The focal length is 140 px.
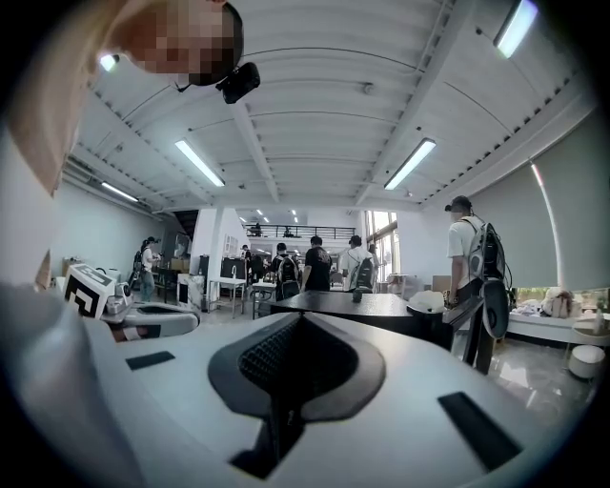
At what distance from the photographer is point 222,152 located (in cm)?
197.8

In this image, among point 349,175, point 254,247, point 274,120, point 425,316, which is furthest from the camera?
point 254,247

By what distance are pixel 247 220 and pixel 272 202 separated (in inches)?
63.03

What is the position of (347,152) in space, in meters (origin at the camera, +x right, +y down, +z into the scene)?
(0.667, -1.411, 1.966)

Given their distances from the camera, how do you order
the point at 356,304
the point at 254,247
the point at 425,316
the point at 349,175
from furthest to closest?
the point at 254,247, the point at 349,175, the point at 356,304, the point at 425,316

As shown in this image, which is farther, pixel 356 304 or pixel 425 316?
pixel 356 304

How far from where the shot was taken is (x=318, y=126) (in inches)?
61.38

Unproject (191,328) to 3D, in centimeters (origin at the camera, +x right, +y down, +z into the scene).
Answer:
(-15.4, 11.6, 14.8)

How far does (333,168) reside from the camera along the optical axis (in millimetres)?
2379

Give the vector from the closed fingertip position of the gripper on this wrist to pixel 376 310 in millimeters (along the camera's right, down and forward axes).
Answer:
(180, 110, 201)

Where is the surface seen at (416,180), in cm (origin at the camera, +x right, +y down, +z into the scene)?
(230.5, -127.7, 236.7)

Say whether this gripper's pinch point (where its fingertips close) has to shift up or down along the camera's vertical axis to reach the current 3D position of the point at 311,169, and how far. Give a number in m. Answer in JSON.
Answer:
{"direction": "up", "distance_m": 1.405}

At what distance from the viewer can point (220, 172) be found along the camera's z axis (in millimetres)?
2539

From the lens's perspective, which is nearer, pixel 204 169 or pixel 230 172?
pixel 204 169

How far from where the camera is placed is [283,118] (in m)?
1.455

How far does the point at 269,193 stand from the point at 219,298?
9.844ft

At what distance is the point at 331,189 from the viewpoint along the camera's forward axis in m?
3.088

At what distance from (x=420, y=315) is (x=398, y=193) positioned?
3644 millimetres

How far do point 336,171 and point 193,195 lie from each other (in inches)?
156.05

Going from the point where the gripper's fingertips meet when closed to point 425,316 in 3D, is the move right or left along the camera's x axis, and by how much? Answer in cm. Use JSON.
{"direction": "right", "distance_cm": 25.6}

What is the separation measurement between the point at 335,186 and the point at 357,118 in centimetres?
161.0

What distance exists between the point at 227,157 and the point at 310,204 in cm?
200.8

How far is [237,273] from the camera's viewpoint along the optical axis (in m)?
3.395

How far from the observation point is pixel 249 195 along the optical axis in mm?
3446

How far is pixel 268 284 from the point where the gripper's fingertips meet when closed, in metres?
3.054

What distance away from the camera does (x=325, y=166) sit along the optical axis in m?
2.349

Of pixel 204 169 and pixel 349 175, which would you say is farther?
pixel 349 175
